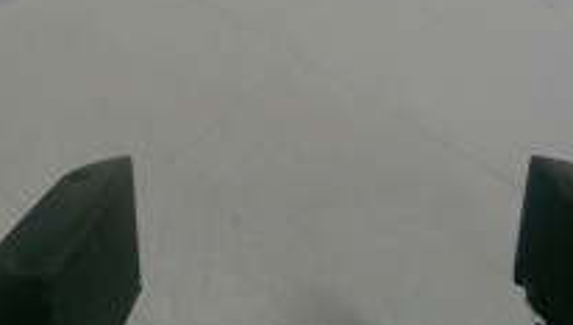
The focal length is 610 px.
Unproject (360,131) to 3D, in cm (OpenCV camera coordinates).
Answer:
(2.1, -0.9, 17.5)

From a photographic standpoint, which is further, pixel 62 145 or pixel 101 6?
pixel 101 6

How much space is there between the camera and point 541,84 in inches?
7.55

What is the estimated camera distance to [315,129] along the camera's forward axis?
175 mm

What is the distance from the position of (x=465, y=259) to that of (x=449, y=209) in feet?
0.049

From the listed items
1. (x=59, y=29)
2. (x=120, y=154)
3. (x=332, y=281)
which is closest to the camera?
(x=332, y=281)

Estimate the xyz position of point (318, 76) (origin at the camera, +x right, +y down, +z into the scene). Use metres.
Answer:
(0.010, -0.027, 0.188)

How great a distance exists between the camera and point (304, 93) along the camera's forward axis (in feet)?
0.603

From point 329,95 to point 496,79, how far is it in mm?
54

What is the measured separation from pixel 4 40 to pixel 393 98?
124mm

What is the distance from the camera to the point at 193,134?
17.1 cm

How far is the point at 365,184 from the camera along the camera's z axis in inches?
6.43

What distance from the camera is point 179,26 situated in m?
0.199

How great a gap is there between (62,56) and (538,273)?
0.499 ft

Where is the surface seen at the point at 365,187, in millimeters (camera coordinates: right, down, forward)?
(21, 7, 163)

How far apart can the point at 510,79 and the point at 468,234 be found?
0.063m

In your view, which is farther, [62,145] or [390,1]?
[390,1]

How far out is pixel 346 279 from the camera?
146mm

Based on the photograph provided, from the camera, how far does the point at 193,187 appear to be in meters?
0.160

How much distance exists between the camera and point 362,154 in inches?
6.70

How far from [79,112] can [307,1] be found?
3.45 inches

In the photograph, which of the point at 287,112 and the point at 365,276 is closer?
the point at 365,276

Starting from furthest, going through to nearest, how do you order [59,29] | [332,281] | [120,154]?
[59,29]
[120,154]
[332,281]
